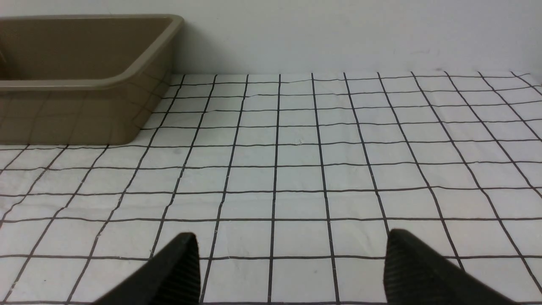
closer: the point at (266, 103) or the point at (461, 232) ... the point at (461, 232)
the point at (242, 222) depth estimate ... 33.1 cm
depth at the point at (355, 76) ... 55.5 cm
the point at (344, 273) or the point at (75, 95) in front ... the point at (344, 273)
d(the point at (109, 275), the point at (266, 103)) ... 28.7 cm
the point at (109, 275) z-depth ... 29.4 cm
